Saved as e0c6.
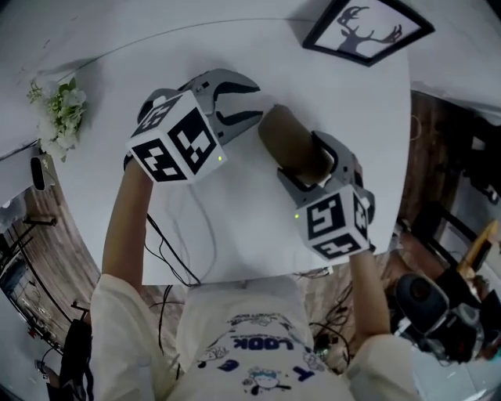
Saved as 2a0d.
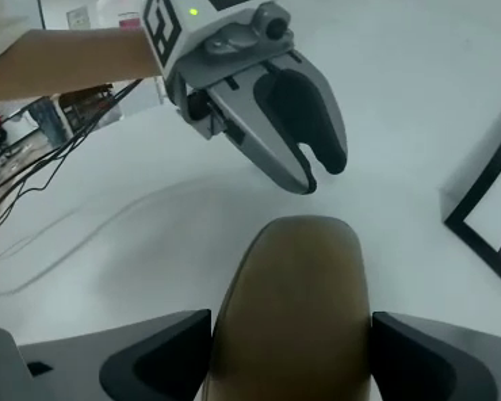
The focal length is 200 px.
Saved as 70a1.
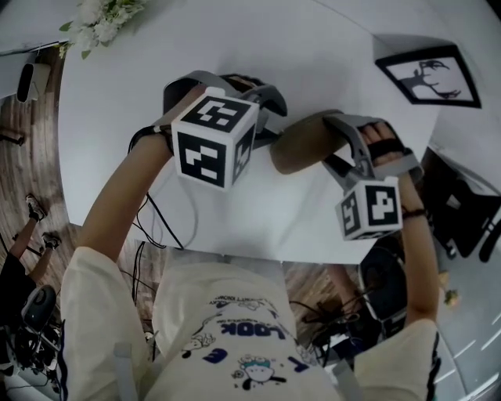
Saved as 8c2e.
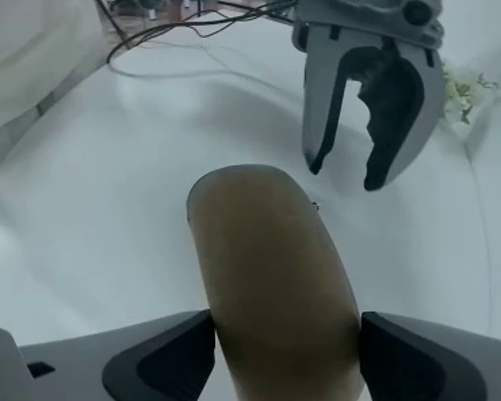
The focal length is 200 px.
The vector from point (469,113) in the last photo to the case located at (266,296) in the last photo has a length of 0.45 metres.
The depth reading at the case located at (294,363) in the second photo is 0.08 metres.
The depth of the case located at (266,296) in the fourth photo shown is 0.10 metres.
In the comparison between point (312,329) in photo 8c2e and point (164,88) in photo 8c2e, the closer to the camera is point (312,329) in photo 8c2e.
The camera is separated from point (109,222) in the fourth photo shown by 0.16 metres.
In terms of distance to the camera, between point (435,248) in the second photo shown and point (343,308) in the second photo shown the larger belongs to point (435,248) in the second photo shown.
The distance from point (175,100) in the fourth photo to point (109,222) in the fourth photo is 0.15 metres.
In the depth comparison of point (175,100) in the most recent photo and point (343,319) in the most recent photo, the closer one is point (343,319) in the most recent photo.
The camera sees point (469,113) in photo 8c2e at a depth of 0.22 metres.
